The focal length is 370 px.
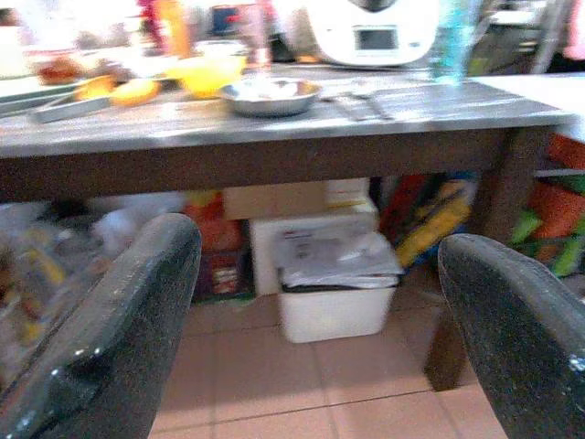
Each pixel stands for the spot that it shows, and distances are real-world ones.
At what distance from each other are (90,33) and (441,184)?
97.2cm

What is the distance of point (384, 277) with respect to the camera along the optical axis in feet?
3.13

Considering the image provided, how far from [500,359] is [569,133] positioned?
649mm

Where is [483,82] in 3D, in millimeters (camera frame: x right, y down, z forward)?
(383, -280, 764)

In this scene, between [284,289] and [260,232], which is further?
[260,232]

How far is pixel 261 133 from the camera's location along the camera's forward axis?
1.607ft

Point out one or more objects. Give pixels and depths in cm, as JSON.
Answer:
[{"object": "white bin", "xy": [335, 293], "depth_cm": 96.6}]

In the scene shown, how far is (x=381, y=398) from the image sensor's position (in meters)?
0.94

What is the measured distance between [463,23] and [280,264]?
0.67 metres

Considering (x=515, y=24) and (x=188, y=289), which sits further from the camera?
(x=515, y=24)

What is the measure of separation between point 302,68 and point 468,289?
910mm

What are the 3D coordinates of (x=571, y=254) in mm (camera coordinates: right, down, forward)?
(836, 111, 1129)

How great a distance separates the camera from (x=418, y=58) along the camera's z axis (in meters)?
0.86

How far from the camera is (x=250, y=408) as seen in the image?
36.27 inches

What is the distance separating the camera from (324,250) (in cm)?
102.7

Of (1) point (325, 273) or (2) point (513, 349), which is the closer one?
(2) point (513, 349)

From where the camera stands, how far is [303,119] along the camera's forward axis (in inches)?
20.60

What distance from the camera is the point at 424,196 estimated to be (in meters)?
1.08
